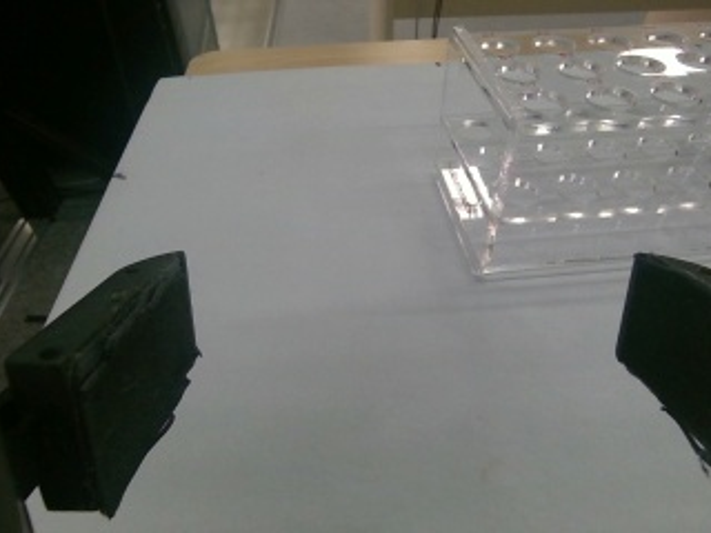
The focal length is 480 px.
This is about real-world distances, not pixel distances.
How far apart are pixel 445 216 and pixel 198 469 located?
0.492 ft

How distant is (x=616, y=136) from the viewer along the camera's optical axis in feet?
0.525

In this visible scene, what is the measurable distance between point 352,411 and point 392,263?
2.81 inches

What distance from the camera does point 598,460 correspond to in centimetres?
14.5

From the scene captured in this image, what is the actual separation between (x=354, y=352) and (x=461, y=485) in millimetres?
57

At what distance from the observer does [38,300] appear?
44.11 inches

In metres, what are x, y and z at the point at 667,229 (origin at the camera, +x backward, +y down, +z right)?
(-0.199, -0.015, 0.129)

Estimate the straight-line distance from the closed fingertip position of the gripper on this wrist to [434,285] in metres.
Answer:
0.089

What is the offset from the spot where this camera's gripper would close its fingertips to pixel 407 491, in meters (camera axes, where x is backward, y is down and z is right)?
(-0.028, 0.064, 0.006)

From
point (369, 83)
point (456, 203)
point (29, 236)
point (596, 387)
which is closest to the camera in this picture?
point (596, 387)

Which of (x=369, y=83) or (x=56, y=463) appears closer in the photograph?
(x=56, y=463)

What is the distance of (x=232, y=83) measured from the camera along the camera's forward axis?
33.5 cm

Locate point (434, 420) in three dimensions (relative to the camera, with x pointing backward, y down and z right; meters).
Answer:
(-0.155, 0.050, 0.025)

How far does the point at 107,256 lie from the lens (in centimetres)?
21.3

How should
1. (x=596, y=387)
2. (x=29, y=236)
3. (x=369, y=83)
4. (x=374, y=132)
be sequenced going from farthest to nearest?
(x=29, y=236)
(x=369, y=83)
(x=374, y=132)
(x=596, y=387)

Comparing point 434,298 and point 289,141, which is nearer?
point 434,298

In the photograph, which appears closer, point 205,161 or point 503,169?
point 503,169

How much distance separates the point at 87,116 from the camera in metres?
1.175

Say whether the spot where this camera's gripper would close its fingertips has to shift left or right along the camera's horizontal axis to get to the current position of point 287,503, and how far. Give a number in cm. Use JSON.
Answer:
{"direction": "left", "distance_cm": 2.9}

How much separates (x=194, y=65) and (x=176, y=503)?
0.370 meters

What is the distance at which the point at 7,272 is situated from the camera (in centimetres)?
115.1

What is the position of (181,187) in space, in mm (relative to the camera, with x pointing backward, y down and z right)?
(-249, -41, -90)

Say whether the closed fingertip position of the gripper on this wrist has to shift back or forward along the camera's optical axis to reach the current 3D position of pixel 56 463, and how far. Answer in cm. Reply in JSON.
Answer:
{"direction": "back", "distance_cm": 4.8}

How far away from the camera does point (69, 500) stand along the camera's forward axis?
0.214 feet

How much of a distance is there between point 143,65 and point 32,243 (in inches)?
21.42

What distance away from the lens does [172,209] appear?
0.236 meters

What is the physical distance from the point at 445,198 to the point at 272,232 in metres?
0.086
